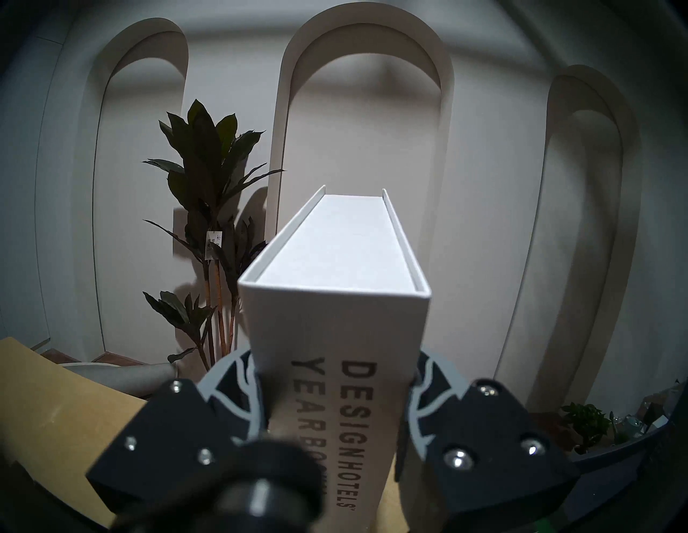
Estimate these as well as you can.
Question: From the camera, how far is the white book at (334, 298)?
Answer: Close to 7.4 cm.

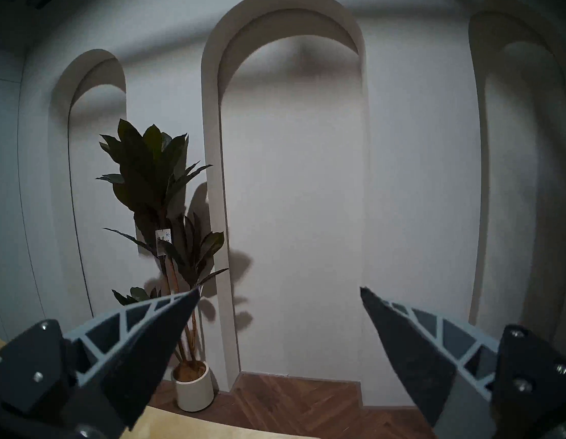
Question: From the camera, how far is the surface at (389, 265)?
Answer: Close to 112.8 cm.

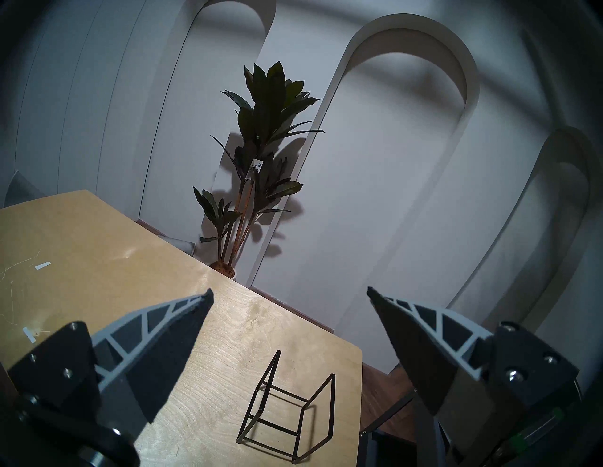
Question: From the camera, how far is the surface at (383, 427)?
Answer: Close to 117.7 cm.

